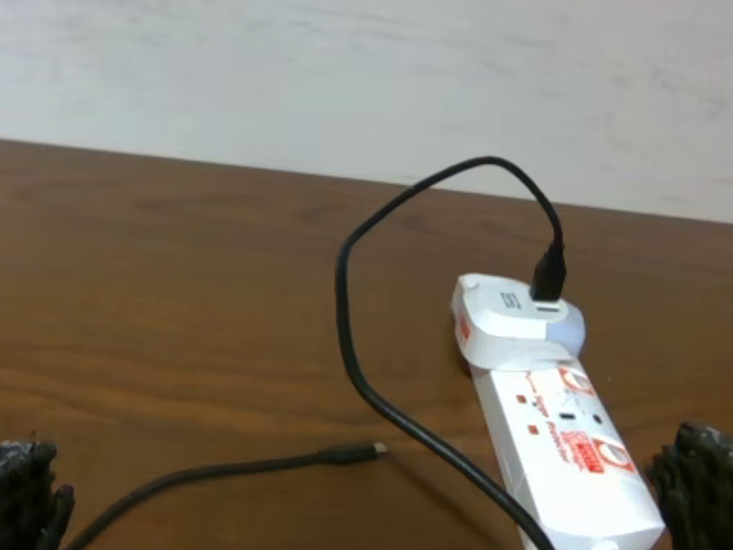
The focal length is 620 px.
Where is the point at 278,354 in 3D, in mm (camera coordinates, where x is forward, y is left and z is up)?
(374, 54, -48)

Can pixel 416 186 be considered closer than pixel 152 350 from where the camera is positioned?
No

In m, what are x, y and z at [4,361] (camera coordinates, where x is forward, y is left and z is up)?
(0.333, 0.202, -0.049)

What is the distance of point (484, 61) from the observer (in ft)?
1.817

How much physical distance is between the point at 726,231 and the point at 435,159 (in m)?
0.309

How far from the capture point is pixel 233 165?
23.56 inches

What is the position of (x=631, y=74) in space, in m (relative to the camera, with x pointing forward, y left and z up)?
(0.567, -0.243, 0.184)

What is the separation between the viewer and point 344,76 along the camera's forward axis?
1.824 ft

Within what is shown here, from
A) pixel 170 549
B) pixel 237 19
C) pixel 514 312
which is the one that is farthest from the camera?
pixel 237 19

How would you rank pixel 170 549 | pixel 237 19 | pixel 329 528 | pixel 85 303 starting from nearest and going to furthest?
pixel 170 549, pixel 329 528, pixel 85 303, pixel 237 19

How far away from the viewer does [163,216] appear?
0.497 meters

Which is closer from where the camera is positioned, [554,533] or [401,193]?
[554,533]

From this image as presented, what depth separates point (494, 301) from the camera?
36.9 cm

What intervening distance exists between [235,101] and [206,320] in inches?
10.19

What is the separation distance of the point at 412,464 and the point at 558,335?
0.111m

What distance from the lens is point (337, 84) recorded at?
55.9 centimetres

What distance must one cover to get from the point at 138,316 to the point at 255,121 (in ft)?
0.850

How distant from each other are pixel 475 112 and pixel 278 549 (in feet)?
1.435

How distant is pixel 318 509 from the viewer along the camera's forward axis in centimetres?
28.5

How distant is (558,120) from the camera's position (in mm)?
586

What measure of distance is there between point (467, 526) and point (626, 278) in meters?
0.306

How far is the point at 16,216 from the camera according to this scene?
1.527 feet

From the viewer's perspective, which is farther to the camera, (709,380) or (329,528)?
(709,380)
